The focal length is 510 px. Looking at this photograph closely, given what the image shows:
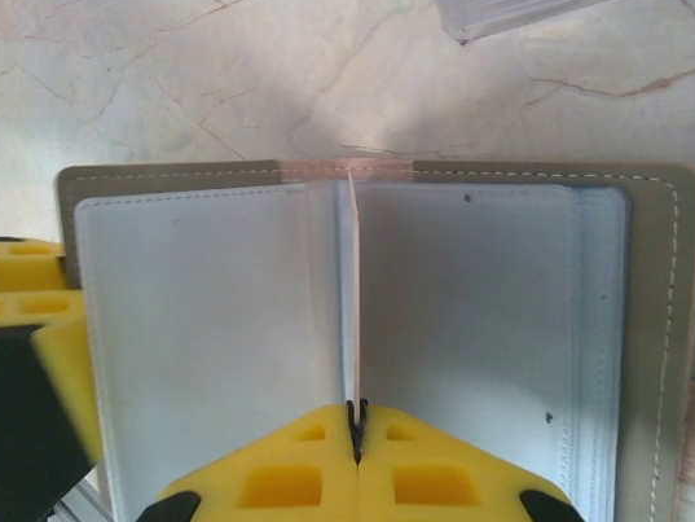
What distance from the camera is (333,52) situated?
5.31 inches

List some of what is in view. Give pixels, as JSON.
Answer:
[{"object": "yellow card", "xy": [350, 283]}]

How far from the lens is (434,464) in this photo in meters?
0.071

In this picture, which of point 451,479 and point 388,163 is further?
point 388,163

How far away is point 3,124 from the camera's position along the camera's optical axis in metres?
0.285

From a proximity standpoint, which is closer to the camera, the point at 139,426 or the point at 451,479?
the point at 451,479

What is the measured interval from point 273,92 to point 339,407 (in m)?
0.100

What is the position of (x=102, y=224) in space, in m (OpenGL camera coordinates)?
(-0.051, 0.008, -0.105)

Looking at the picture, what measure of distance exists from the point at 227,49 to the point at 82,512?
0.302 meters

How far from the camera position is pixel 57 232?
0.874 ft

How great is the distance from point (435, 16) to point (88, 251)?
0.093 meters

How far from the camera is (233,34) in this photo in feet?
0.516

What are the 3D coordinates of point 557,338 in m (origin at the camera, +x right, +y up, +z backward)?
(0.045, -0.017, -0.109)

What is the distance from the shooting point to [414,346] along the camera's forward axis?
5.09 inches

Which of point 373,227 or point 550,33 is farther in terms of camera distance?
point 373,227

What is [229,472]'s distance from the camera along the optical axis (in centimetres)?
6.9

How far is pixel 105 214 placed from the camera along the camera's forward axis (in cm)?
10.5
